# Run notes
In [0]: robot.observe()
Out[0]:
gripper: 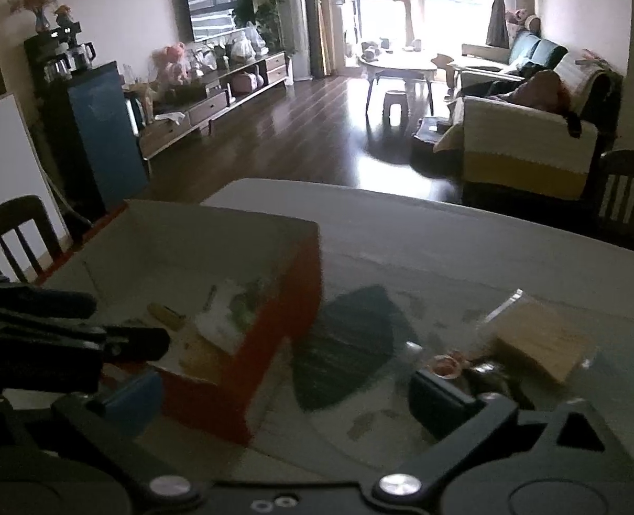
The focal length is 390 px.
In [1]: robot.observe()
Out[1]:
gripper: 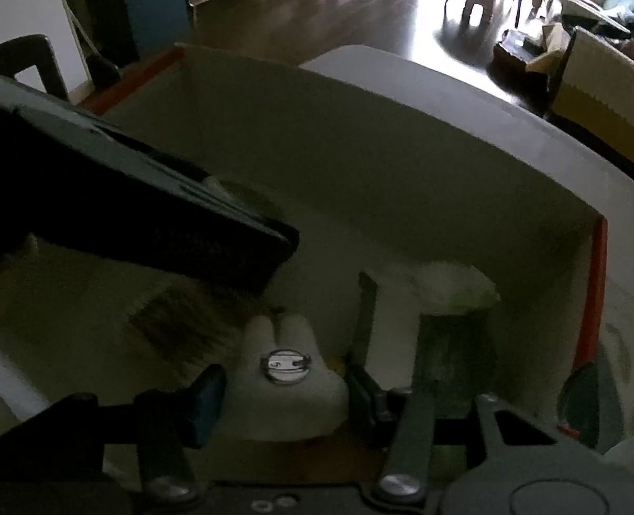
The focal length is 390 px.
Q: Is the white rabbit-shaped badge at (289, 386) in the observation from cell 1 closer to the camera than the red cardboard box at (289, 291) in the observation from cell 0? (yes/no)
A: Yes.
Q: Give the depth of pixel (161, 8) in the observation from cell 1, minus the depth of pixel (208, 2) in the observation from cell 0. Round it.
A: -1.3 m.
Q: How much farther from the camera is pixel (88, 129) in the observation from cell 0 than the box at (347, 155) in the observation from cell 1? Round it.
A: 1.6 m.
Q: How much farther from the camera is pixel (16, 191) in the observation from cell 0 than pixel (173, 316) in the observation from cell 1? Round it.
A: 1.3 m.
